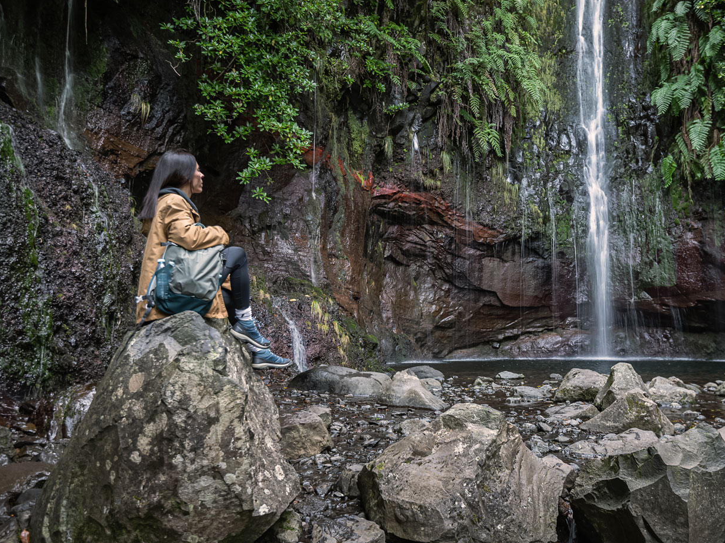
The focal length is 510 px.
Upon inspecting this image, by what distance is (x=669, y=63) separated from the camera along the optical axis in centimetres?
1274

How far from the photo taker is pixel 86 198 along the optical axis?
600 cm

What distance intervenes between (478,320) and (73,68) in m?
10.8

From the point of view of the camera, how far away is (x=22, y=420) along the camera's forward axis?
4523 millimetres

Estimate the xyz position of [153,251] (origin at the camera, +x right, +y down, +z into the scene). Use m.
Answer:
(-1.19, -0.11, 3.14)

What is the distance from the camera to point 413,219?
13.4 metres

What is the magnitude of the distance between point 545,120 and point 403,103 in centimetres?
478

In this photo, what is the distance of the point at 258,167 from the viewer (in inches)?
303

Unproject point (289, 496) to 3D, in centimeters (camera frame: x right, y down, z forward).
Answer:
(-34, 110, 254)

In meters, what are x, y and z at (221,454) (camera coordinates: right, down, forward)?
(-0.60, 0.80, 2.31)

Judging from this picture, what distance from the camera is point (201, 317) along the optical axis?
2.82 m

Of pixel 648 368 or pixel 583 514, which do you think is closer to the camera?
pixel 583 514

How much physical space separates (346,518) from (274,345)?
491cm

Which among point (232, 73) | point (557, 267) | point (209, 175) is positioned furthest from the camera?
point (557, 267)

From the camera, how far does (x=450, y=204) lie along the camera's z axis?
13.4m

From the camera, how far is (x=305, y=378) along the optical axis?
6741 millimetres

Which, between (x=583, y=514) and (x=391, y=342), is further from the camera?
(x=391, y=342)

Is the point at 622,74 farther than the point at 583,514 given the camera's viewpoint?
Yes

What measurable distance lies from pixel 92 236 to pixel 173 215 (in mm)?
3220

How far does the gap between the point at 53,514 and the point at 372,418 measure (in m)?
3.19

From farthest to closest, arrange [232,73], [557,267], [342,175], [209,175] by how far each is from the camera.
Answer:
[557,267], [342,175], [209,175], [232,73]

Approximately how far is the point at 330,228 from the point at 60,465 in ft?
27.8

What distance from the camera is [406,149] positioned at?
1283 cm
